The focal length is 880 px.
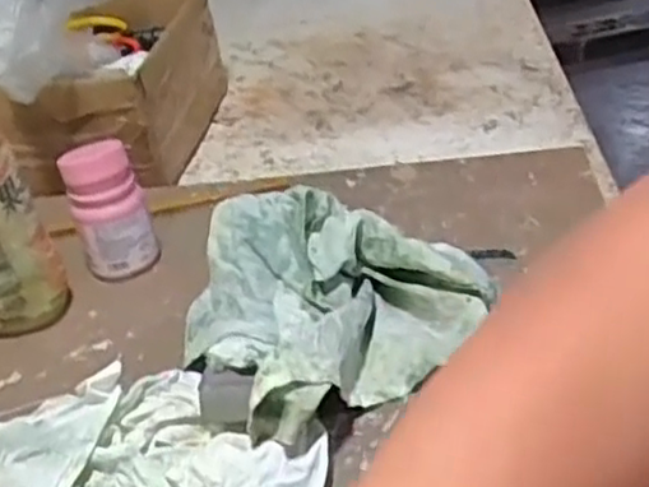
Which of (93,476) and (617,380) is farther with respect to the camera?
(93,476)

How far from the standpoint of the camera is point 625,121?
2.75 meters

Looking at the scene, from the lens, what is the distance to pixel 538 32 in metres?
1.09

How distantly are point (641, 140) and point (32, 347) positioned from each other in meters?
2.30

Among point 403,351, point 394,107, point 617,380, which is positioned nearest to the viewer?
point 617,380

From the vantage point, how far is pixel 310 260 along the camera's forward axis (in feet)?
2.07

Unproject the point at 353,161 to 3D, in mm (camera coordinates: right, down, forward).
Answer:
(29, -82, 874)

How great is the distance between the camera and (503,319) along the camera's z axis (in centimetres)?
29.2

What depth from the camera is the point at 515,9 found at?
1145mm

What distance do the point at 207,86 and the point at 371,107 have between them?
20.4cm

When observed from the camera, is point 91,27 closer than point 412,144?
No

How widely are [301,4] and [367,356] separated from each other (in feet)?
2.58

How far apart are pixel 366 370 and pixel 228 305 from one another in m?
0.11

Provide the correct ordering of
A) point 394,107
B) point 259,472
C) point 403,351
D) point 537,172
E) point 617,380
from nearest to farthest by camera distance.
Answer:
point 617,380
point 259,472
point 403,351
point 537,172
point 394,107

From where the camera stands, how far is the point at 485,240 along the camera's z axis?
0.70 m

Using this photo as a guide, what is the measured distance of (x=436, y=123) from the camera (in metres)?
0.91

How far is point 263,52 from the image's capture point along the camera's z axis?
117.4 centimetres

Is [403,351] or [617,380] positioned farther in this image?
[403,351]

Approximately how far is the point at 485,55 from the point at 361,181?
1.096ft

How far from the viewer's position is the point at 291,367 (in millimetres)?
513

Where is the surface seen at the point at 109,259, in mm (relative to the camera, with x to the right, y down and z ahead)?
(-174, 13, 722)

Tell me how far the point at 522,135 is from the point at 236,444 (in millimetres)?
458

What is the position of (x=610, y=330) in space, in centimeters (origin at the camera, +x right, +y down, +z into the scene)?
(9.1, 2.8, 27.6)
